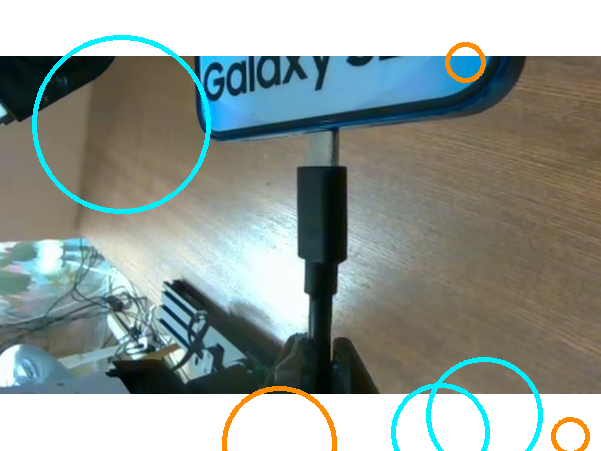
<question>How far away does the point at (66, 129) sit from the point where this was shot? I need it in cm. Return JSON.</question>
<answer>{"result_cm": 76.5}</answer>
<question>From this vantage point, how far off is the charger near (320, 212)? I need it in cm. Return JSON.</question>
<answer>{"result_cm": 9.0}</answer>
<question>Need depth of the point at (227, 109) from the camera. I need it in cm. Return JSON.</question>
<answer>{"result_cm": 9.9}</answer>
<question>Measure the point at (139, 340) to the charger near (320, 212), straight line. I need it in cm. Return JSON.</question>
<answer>{"result_cm": 267.2}</answer>
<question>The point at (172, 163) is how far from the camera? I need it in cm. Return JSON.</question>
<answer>{"result_cm": 59.0}</answer>
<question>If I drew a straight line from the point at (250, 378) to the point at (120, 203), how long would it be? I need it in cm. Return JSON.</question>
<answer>{"result_cm": 40.4}</answer>
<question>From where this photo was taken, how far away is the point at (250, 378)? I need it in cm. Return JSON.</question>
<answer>{"result_cm": 42.9}</answer>
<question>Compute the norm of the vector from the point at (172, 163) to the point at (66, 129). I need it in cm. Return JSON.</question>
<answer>{"result_cm": 30.2}</answer>
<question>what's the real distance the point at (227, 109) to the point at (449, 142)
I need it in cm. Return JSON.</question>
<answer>{"result_cm": 25.7}</answer>
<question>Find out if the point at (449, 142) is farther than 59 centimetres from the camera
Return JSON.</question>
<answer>{"result": false}</answer>
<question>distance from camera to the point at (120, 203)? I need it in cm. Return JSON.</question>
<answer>{"result_cm": 70.3}</answer>
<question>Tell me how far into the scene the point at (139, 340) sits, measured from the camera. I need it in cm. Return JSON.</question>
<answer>{"result_cm": 252.4}</answer>
